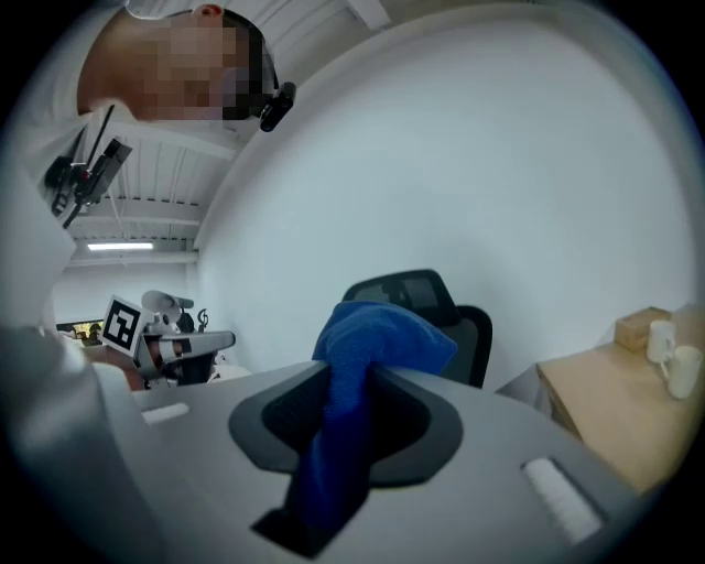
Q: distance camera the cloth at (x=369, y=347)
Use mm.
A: That's 102 mm.
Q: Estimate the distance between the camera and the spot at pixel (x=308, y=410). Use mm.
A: About 76 mm from the camera.
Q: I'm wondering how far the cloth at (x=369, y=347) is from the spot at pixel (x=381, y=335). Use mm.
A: ~11 mm
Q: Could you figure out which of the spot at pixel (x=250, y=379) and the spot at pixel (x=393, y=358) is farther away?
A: My answer is the spot at pixel (x=393, y=358).
